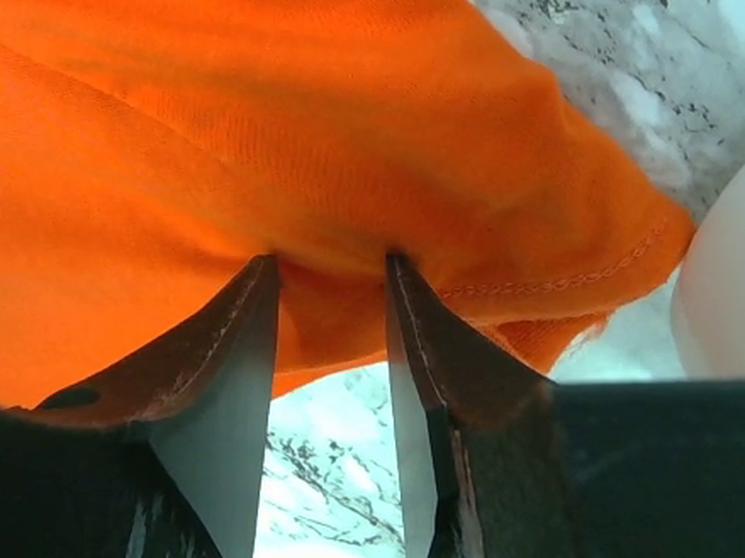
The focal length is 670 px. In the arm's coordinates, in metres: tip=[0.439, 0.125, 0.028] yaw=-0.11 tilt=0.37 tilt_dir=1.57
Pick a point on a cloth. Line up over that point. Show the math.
Cloth: pixel (121, 65)
Where the gripper would land: (333, 245)
Offset right in the image ≈ -0.045 m
Offset up in the image ≈ 0.042 m
Image right, in the arm's axes = (cos(yaw), sin(yaw)) = (cos(-0.11), sin(-0.11)) = (0.994, -0.110)
Image up, in the arm's axes = (-sin(yaw), cos(yaw)) = (0.110, 0.994)
Move = offset right × image right + offset up × image up = -0.045 × (0.994, -0.110) + 0.042 × (0.110, 0.994) = (-0.040, 0.047) m
New position = tip + move = (0.439, 0.125) + (-0.040, 0.047) = (0.399, 0.172) m
Length of the move = √((-0.040)² + 0.047²) = 0.062 m
Lined up before moving (within 0.02 m)? 0.062 ≥ 0.02, so no
